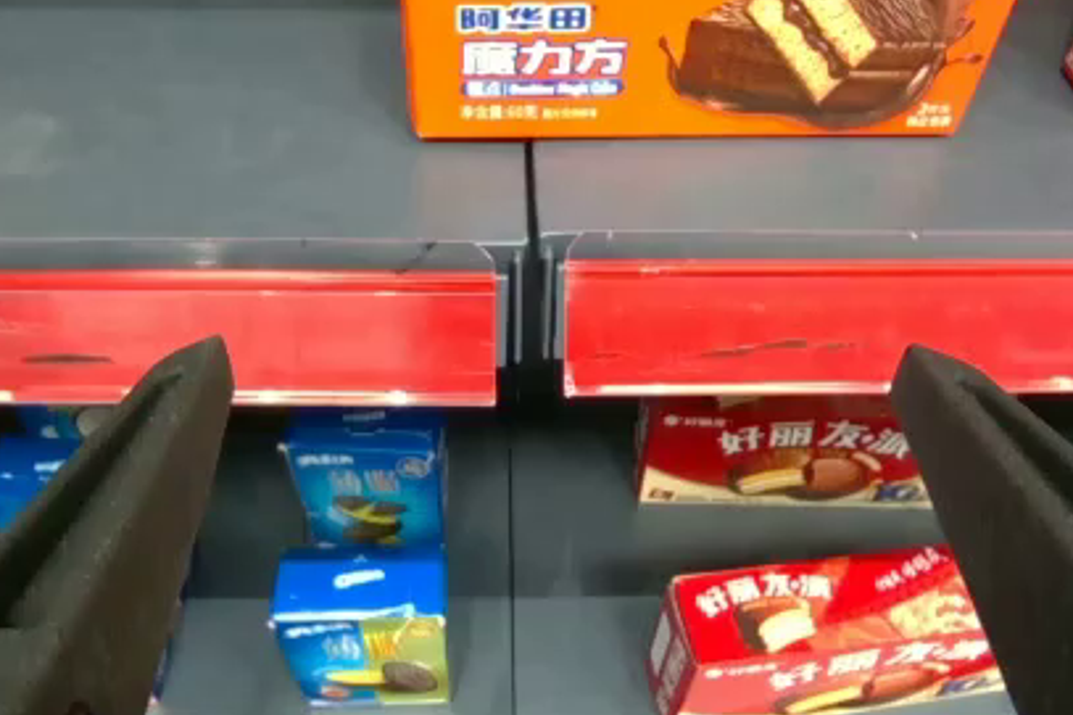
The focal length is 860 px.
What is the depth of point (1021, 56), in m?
0.31
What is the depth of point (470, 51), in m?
0.26
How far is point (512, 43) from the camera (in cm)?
25.5
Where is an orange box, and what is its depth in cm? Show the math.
Pixel: (597, 27)
Edge pixels: (407, 30), (1000, 30)
Span in pixels = 1000 - 407 = 593 px
Physical span ≈ 17.6 cm
Depth = focal length × physical span / span in pixels = 860 × 17.6 / 593 = 25.5 cm
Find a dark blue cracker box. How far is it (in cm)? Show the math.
Pixel: (367, 452)
Edge pixels: (293, 477), (441, 477)
Span in pixels = 441 - 293 = 148 px
Physical span ≈ 10.2 cm
Depth = focal length × physical span / span in pixels = 860 × 10.2 / 148 = 59.3 cm
